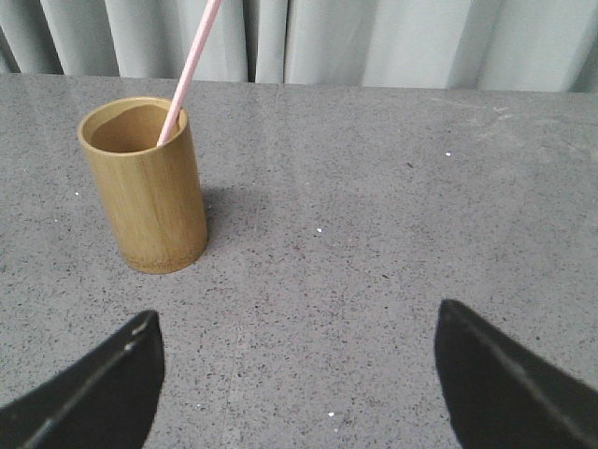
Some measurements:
The true length of the tan bamboo cup at [146, 181], not its pixel size, is 15 cm.
Side to side, the width of the tan bamboo cup at [146, 181] is about 8 cm.
As far as I can tell, the tan bamboo cup at [146, 181] is 33 cm from the camera.
